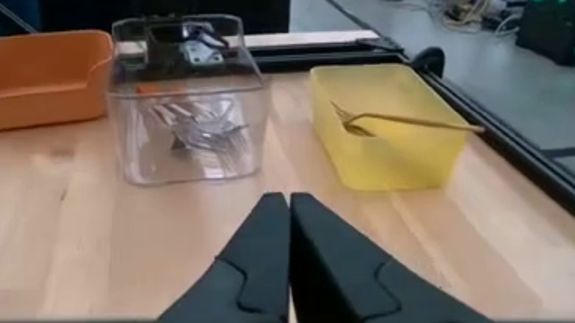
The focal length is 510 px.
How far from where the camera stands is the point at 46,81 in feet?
2.28

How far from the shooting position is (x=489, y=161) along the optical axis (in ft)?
1.94

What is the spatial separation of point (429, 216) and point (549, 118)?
2.41 metres

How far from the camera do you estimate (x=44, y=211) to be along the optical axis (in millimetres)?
465

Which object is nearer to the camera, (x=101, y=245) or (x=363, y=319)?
(x=363, y=319)

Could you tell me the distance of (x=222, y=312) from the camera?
60 mm

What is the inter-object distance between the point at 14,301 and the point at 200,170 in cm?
21.5

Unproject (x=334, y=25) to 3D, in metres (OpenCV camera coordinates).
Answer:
(0.331, -0.980, 3.698)

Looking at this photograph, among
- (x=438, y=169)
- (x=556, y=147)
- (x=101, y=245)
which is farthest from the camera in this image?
(x=556, y=147)

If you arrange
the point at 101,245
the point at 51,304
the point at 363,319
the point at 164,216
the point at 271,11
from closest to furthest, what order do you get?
the point at 363,319 < the point at 51,304 < the point at 101,245 < the point at 164,216 < the point at 271,11

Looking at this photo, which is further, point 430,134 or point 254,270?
point 430,134

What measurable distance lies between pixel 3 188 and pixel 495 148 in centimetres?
54.2

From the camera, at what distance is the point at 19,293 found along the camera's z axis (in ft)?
1.24

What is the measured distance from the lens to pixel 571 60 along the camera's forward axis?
3265 millimetres

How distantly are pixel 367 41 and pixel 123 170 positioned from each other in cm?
51.2

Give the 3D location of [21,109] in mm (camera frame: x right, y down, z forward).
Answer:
(-320, -62, 582)

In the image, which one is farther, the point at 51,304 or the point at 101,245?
the point at 101,245

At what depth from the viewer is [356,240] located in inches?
3.30

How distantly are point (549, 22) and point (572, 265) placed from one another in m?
3.35

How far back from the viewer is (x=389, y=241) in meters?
0.46

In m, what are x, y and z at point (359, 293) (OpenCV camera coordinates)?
(0.009, 0.017, 0.068)

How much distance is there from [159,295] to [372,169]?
0.778ft

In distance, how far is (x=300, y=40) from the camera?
36.15 inches
